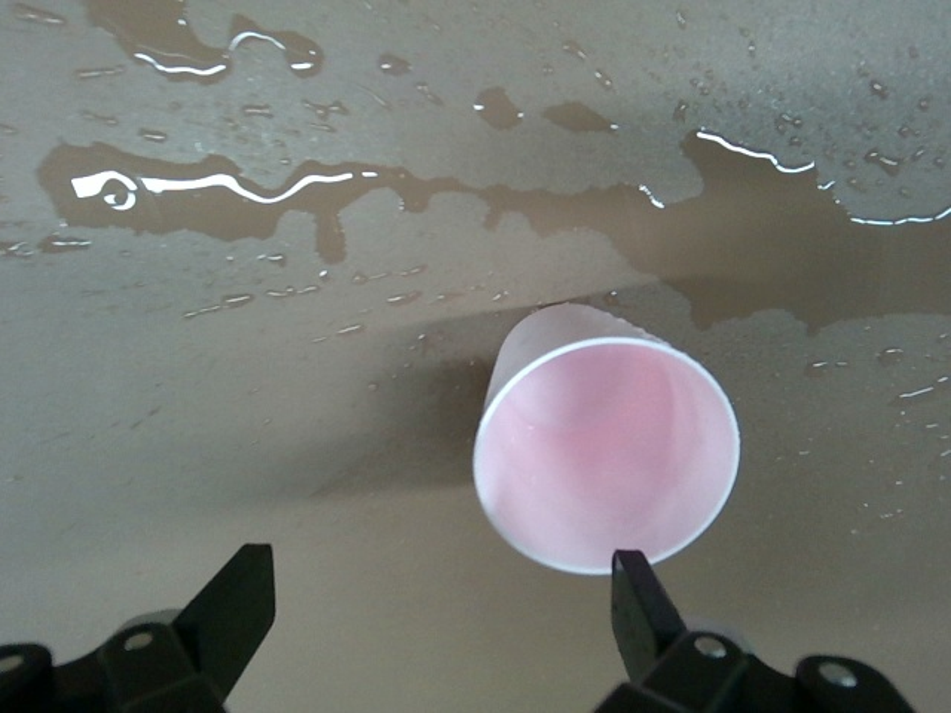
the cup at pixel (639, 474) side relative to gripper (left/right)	right
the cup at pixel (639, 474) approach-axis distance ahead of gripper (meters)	0.04
